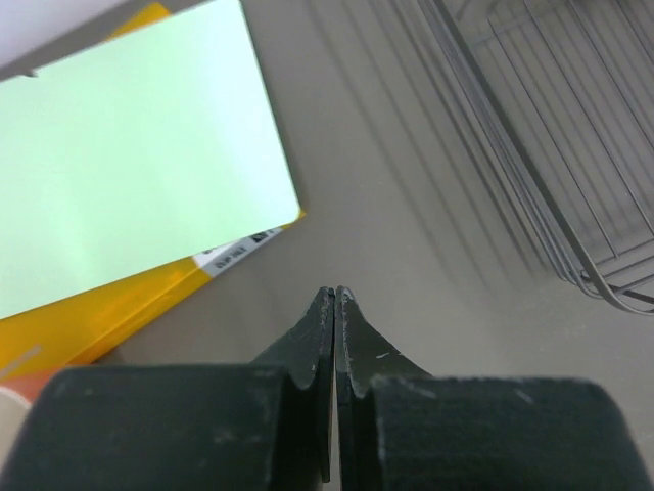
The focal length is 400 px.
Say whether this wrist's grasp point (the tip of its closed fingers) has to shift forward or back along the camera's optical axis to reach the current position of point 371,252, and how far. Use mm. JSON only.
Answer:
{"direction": "forward", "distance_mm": 175}

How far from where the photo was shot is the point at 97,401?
0.033m

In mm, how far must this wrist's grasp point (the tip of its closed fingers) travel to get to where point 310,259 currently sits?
182

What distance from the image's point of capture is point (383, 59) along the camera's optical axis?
0.333 m

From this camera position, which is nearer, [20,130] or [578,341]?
[578,341]

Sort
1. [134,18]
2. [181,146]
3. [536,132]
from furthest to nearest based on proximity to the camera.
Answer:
[134,18] > [181,146] > [536,132]

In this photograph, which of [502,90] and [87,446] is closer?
[87,446]

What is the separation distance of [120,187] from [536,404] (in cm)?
37.3

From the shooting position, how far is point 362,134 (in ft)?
1.087

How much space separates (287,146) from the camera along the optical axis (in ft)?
1.111

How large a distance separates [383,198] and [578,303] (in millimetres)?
170

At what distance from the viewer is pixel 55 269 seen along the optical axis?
1.114 feet

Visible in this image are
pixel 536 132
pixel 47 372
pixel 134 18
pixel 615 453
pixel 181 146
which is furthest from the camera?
pixel 134 18

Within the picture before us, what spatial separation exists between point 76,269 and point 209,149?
153 millimetres

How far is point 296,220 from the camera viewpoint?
33.2 cm

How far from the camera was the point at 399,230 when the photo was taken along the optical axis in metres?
0.323

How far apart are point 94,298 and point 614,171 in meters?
0.433

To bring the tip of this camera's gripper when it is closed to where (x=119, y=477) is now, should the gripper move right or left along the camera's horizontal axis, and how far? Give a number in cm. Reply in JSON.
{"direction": "left", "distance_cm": 1.7}

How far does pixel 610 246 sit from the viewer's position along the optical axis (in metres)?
0.301

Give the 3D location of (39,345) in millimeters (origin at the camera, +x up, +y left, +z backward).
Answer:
(-84, 249, -335)

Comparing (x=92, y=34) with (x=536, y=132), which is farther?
(x=92, y=34)

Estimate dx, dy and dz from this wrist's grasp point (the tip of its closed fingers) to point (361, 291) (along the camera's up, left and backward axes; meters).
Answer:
(-0.017, -0.022, -0.174)

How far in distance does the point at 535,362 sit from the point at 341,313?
254mm

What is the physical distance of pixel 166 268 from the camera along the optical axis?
32.6 cm

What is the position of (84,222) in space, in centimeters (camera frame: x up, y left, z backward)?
(2.0, 21.4, -34.1)

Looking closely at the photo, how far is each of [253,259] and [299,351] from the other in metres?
0.256

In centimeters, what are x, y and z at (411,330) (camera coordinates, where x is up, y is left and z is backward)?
(-6.7, -6.3, -31.6)
